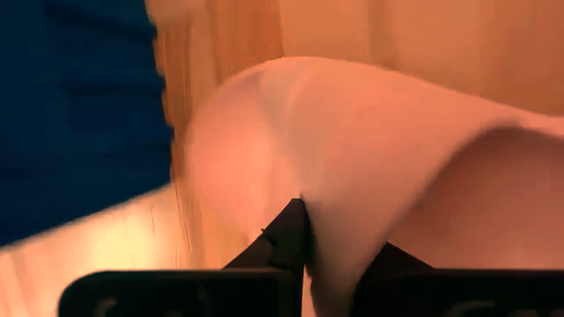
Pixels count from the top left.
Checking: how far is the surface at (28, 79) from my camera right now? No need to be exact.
around 117 mm
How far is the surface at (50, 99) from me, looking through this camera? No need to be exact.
around 125 mm
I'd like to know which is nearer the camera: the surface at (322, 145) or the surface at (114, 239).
the surface at (322, 145)
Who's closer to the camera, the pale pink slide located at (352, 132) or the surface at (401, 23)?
the pale pink slide located at (352, 132)
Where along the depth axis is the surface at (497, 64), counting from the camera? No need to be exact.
around 120 mm
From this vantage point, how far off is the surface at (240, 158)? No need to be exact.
around 168 mm
